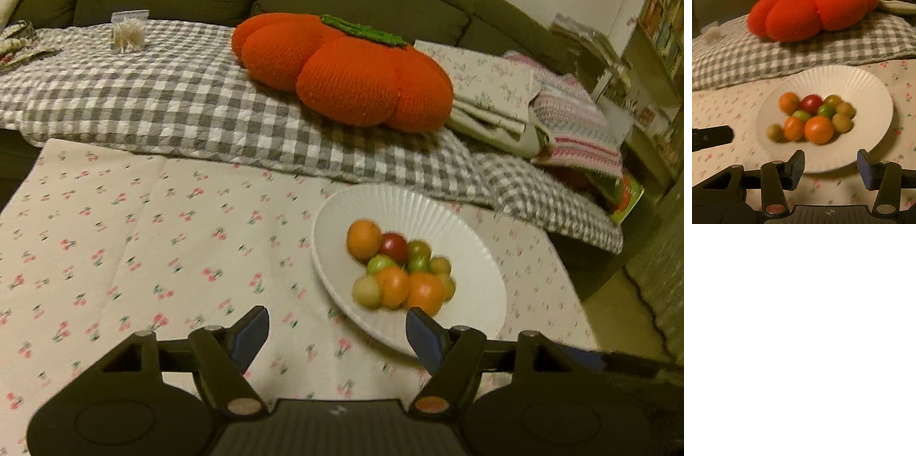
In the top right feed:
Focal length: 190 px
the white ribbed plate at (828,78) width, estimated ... 0.20 m
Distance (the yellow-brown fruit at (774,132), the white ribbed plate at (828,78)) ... 0.15 m
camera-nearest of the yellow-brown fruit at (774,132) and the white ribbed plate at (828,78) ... the yellow-brown fruit
